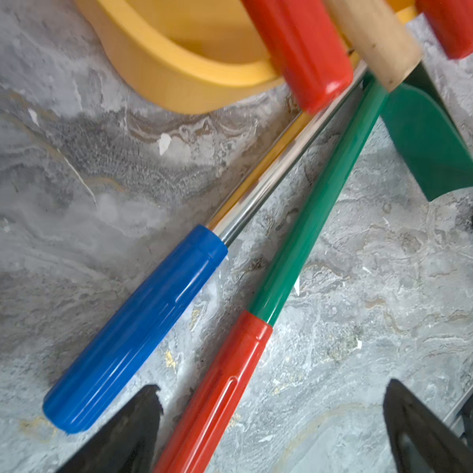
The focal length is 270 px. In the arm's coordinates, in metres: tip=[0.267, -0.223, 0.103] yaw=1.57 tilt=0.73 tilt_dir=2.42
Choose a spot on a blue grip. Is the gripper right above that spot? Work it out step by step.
Blue grip: at (108, 362)
Where the gripper would land: (200, 332)
Error right in the image ≈ -0.051 m
Error up in the image ≈ -0.001 m
Image right, in the arm's axes = (cos(yaw), sin(yaw)) = (cos(1.57), sin(1.57)) = (0.001, 1.000)
Image up, in the arm's axes = (-sin(yaw), cos(yaw)) = (-1.000, 0.001)
Move = error right × image right + error up × image up = -0.051 × (0.001, 1.000) + (-0.001) × (-1.000, 0.001) = (0.001, -0.051) m
Target = tip + move = (0.267, -0.223) + (0.001, -0.051) = (0.268, -0.274) m
Length of the move = √(0.001² + (-0.051)²) = 0.051 m
Lined up (within 0.02 m)? 0.051 ≥ 0.02, so no
